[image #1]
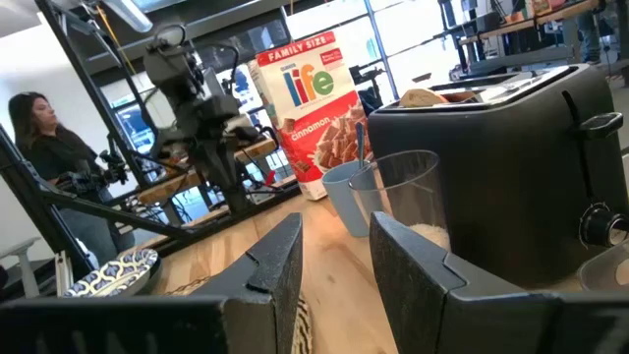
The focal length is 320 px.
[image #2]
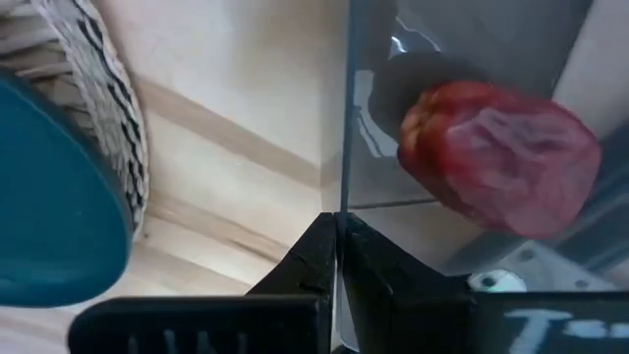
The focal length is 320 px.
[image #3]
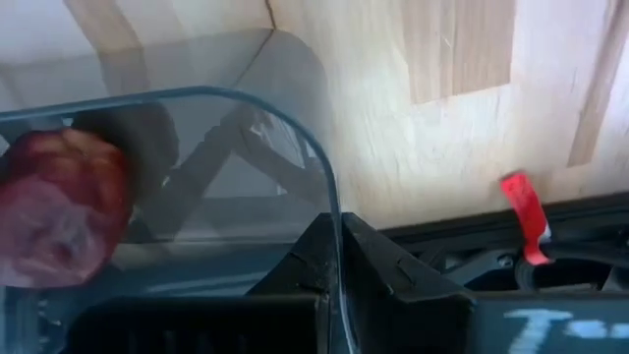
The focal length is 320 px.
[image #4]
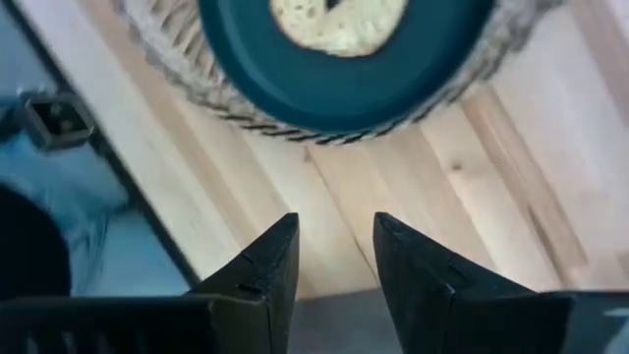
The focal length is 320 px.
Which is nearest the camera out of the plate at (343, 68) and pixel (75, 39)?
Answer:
the plate at (343, 68)
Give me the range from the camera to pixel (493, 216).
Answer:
around 25.5 cm
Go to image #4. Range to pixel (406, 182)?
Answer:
around 26.1 cm
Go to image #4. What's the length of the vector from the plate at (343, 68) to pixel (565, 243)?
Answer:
around 21.8 cm
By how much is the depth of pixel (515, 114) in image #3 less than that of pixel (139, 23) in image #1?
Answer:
341.3 cm
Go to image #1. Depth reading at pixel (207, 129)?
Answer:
around 50.9 cm
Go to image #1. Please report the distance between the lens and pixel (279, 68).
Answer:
around 63.4 cm
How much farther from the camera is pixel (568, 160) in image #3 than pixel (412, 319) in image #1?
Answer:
9.5 cm
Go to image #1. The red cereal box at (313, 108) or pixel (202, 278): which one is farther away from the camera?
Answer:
the red cereal box at (313, 108)
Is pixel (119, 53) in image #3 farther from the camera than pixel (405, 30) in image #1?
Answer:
nope
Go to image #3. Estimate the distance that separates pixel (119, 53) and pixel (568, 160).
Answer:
around 24.5 cm
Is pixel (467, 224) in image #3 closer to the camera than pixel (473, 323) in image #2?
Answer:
nope
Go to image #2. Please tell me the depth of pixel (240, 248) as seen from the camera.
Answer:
around 25.4 cm
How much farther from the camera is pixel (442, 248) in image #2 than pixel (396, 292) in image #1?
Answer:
15.0 cm
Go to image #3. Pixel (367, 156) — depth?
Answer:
around 18.6 cm
